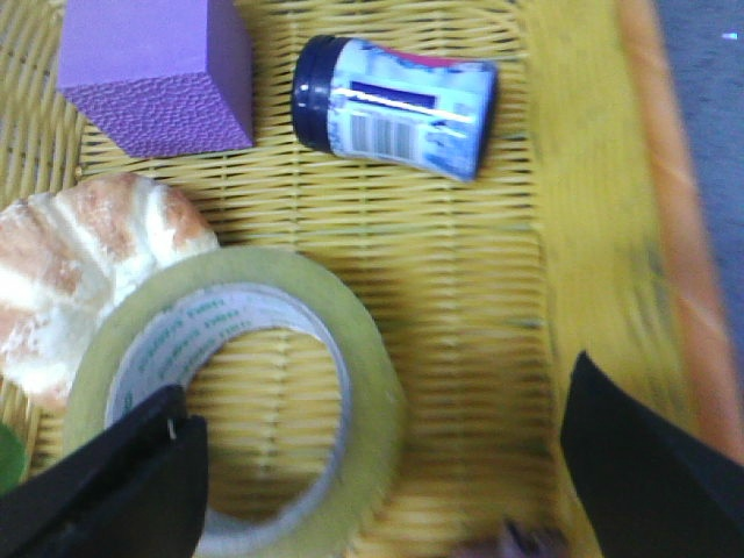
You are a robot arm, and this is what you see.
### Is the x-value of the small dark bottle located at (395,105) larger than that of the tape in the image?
yes

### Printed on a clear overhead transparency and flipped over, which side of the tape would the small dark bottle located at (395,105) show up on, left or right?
left

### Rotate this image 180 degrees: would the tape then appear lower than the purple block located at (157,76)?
no

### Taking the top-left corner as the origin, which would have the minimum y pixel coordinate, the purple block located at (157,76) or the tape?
the purple block

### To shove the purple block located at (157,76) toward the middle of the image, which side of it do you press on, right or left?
left

